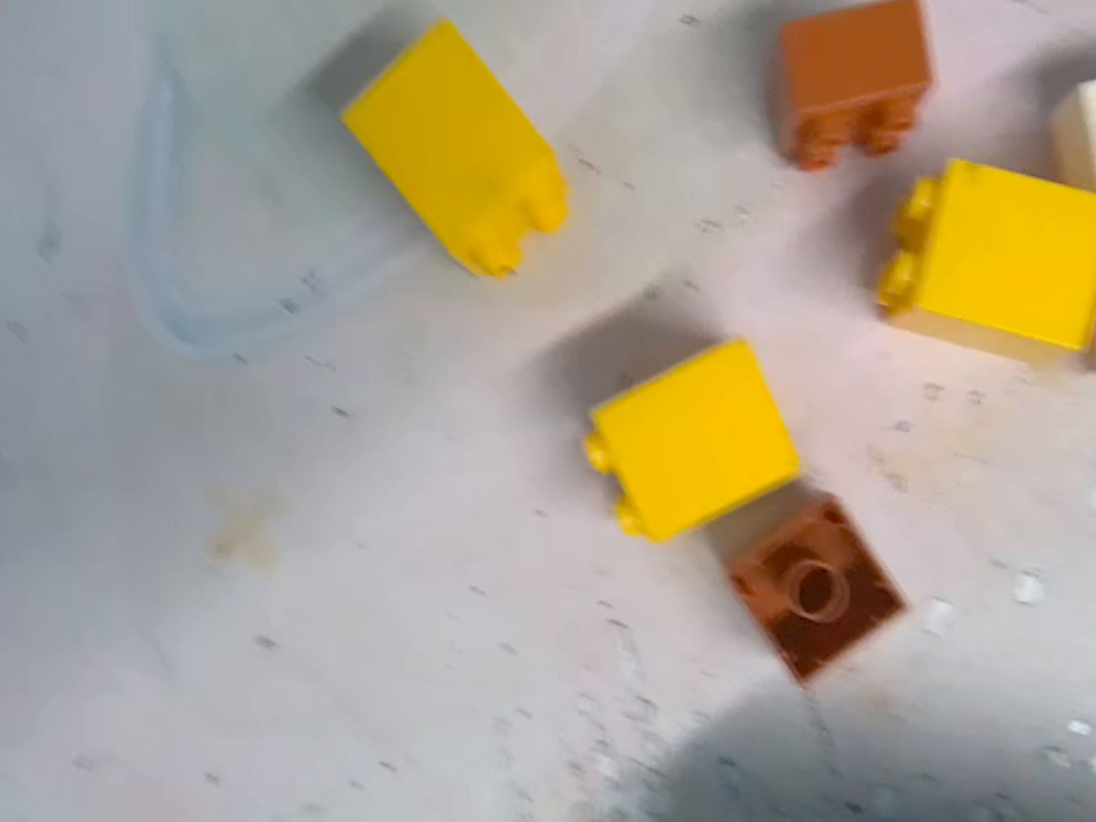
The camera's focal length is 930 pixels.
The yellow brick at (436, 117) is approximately 3.1 cm in width.
